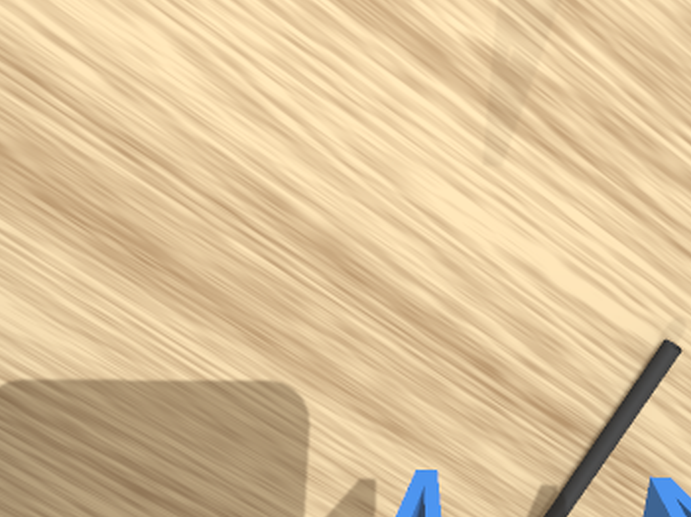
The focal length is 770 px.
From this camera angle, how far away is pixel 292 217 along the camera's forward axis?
0.133 metres

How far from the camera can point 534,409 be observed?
14.6cm

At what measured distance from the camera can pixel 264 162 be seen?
0.424ft

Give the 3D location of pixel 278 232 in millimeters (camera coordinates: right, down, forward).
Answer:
(-11, -5, 134)

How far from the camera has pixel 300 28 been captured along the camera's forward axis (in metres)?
0.121

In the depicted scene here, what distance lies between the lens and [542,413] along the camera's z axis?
0.479ft

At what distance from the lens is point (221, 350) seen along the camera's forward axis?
0.143 metres

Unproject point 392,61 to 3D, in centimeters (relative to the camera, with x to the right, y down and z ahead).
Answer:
(0.8, -3.2, 12.2)

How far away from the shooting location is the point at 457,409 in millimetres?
146

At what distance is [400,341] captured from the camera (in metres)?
0.141

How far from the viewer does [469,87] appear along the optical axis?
123 millimetres
